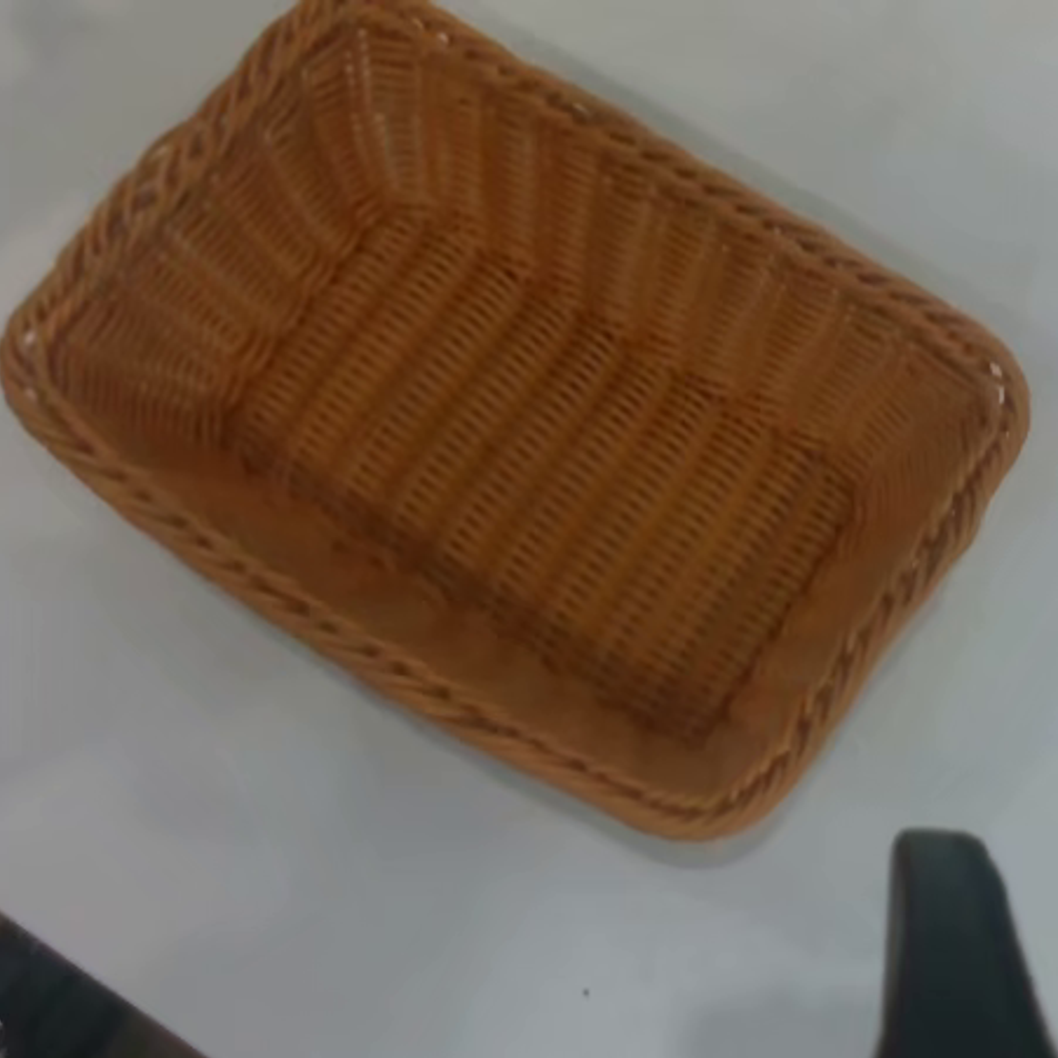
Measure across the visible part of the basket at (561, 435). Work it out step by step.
True span ≈ 30.3 cm
Opposite edges: (129, 176), (890, 635)
Apparent span = √((890 - 129)² + (635 - 176)²) = 889 px
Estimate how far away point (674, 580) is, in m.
0.542
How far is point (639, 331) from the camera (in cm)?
56.7
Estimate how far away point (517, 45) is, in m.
0.629
